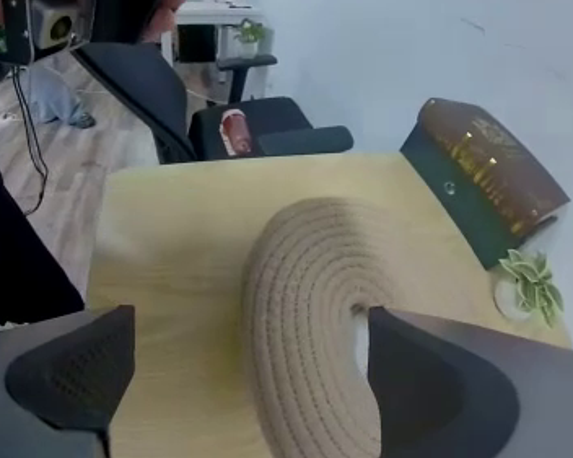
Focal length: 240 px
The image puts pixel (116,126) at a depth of 125.9 centimeters.
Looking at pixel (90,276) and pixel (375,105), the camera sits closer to pixel (90,276).
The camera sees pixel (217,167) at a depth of 30.5 centimeters.
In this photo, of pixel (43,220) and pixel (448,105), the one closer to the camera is pixel (448,105).
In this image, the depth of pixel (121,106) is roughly 136.2 centimeters.
